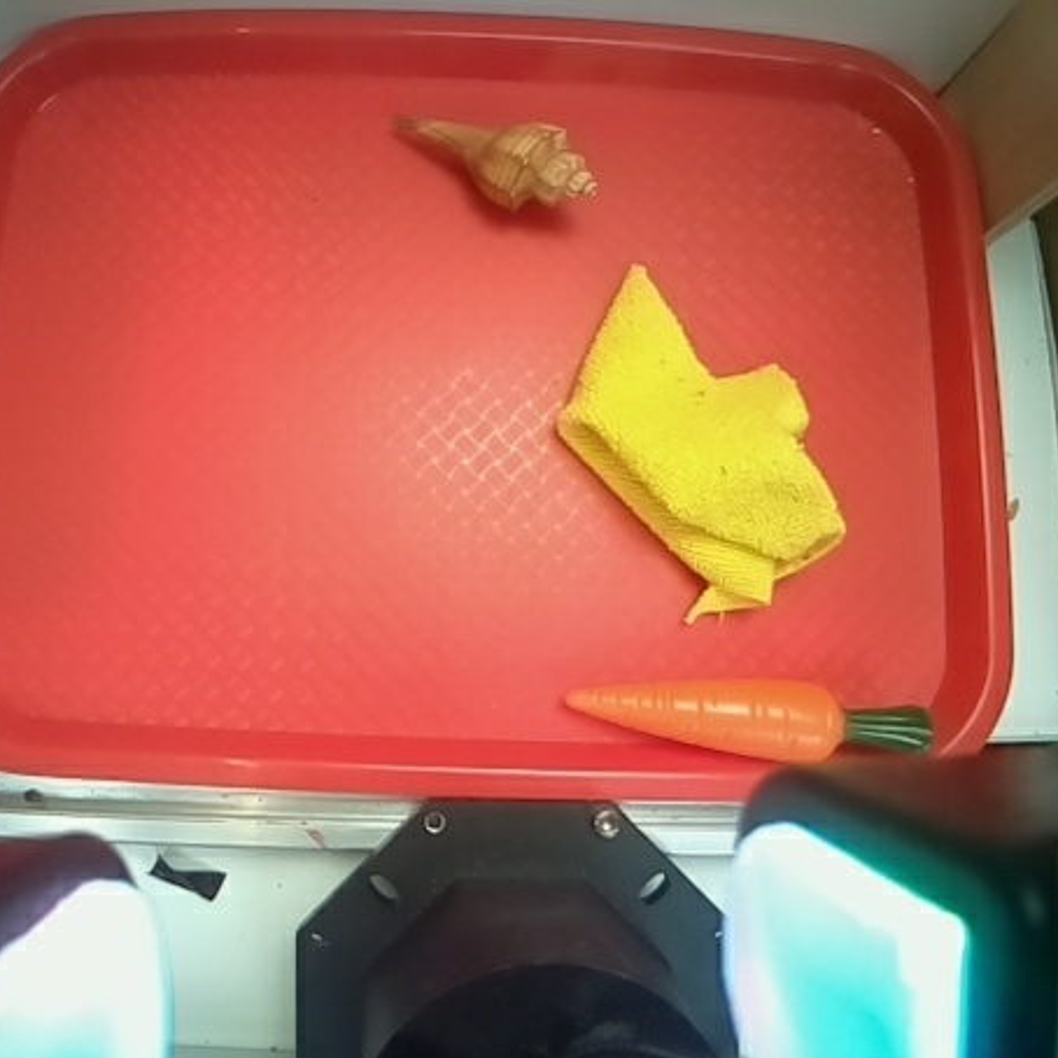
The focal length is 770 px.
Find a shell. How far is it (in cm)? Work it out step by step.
Pixel: (504, 159)
Edge pixels: (496, 206), (498, 129)
Apparent size = sqrt((498 - 496)**2 + (206 - 129)**2) = 77 px
True size ~ 2.7 cm
Distance from the camera = focal length * true size / apparent size = 770 * 2.7 / 77 = 27.0 cm
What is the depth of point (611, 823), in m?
0.272
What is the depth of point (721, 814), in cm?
28.8
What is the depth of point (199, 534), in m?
0.287
